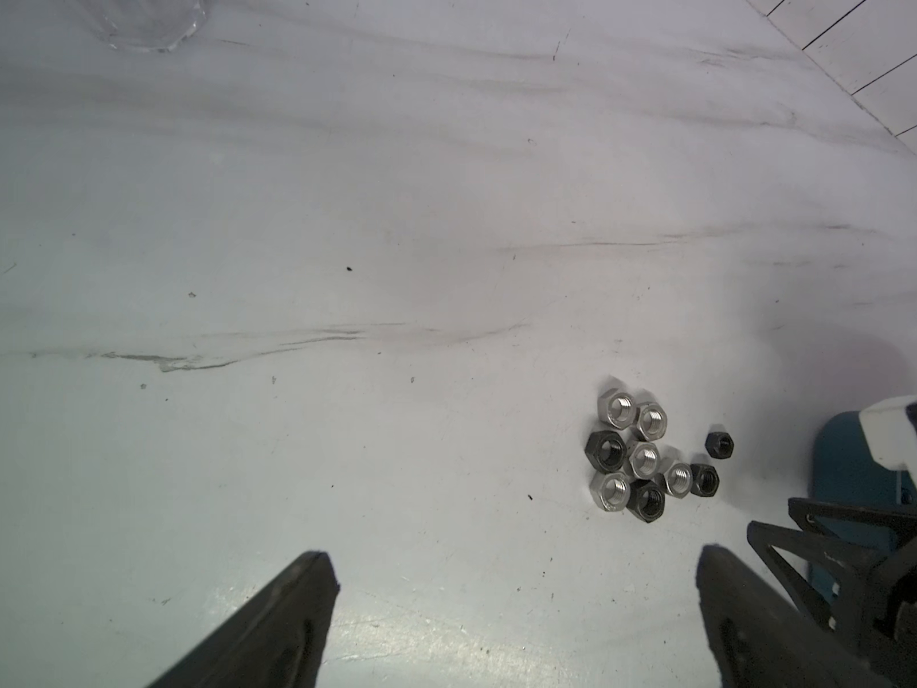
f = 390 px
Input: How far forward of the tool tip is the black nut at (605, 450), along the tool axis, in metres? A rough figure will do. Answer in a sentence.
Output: The fingertips would come level with the black nut at (605, 450) after a forward move of 0.14 m.
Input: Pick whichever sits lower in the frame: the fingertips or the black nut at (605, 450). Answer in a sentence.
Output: In the frame, the fingertips appear lower than the black nut at (605, 450).
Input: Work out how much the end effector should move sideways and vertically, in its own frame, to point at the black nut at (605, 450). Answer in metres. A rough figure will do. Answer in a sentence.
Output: Aligning the claw with the black nut at (605, 450) in the end effector's frame takes 0.07 m to the right and 0.09 m down.
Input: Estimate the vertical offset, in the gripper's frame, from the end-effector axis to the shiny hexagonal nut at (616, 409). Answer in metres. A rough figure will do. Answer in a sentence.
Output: The gripper's vertical error to the shiny hexagonal nut at (616, 409), expressed in its own frame, is 0.07 m down.
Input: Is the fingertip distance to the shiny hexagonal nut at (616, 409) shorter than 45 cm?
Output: yes
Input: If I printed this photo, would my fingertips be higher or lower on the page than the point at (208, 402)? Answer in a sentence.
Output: The fingertips are lower in the photo.
